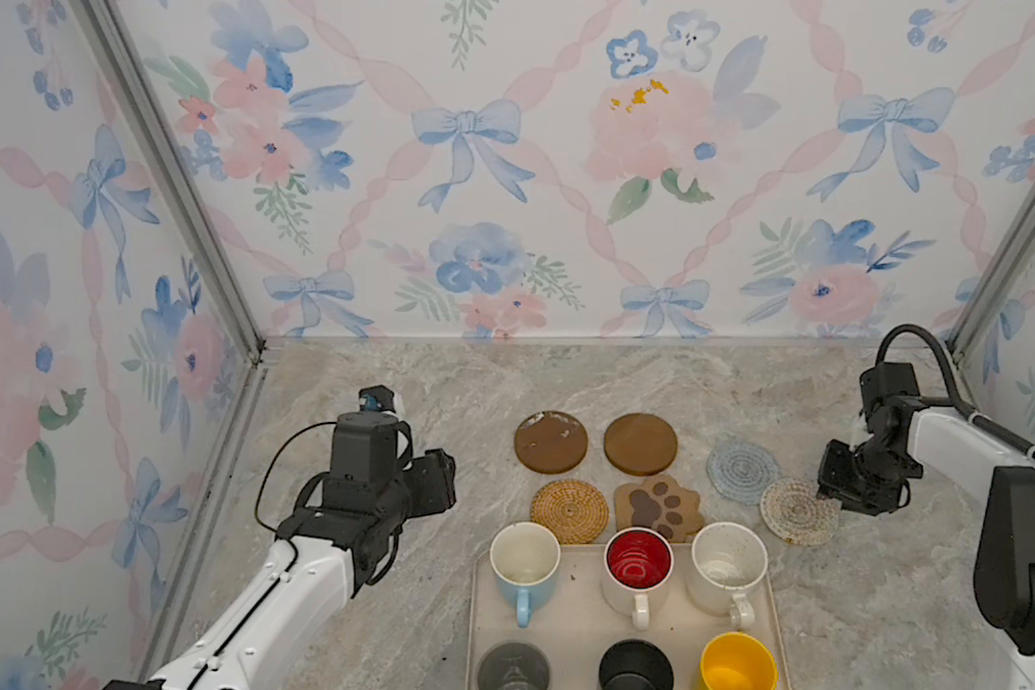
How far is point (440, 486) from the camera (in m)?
0.798
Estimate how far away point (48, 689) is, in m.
0.778
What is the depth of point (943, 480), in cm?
106.2
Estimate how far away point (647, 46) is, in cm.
90.4
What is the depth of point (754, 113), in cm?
96.5
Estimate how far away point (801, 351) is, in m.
1.229
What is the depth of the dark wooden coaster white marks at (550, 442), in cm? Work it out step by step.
Real span ≈ 10.9 cm
Edge pixels: (525, 416), (576, 467)
Span in the image = √((576 − 525)² + (467 − 416)²) = 72 px
Focal length ≈ 740 px
Depth = focal length × real span / span in the image = 740 × 10.9 / 72 = 112.0 cm
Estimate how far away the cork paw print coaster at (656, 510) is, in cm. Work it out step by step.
Real span ≈ 12.2 cm
Edge pixels: (612, 510), (700, 510)
Span in the image = 700 − 612 = 88 px
Depth = focal length × real span / span in the image = 740 × 12.2 / 88 = 102.6 cm
